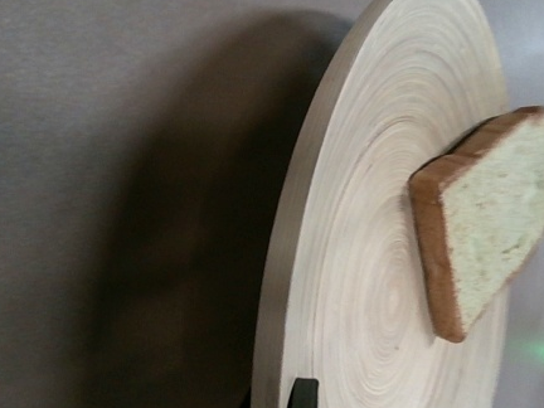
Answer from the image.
Query: I want the one farther from the camera, point (x=540, y=229) or point (x=90, y=173). Format: JSON
Result: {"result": "point (x=540, y=229)"}
Query: depth of point (x=441, y=96)
I need it in centimetres. Format: JSON
Result: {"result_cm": 24.9}
Query: Point (x=448, y=115) vs point (x=134, y=207), which is nearer the lens? Format: JSON
Result: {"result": "point (x=134, y=207)"}
Query: Estimate the distance from the camera to point (x=146, y=319). I need it in centimetres. Format: JSON
Result: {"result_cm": 15.3}
Query: Judging from the image, how far is point (x=134, y=207) from point (x=90, y=173), in centimetres? Format: JSON
Result: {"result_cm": 1.7}
Query: How far does the camera sit from point (x=33, y=141), in centimetres? Format: JSON
Result: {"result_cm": 12.5}
